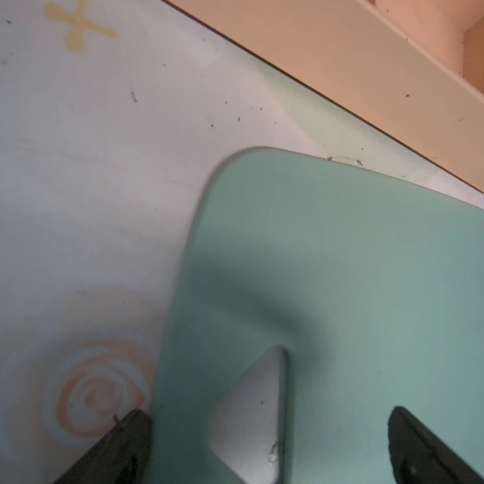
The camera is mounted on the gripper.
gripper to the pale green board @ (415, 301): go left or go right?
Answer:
right
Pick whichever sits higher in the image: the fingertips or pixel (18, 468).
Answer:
the fingertips
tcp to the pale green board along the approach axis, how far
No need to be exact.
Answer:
approximately 7 centimeters
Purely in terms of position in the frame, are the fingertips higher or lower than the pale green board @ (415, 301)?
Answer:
lower
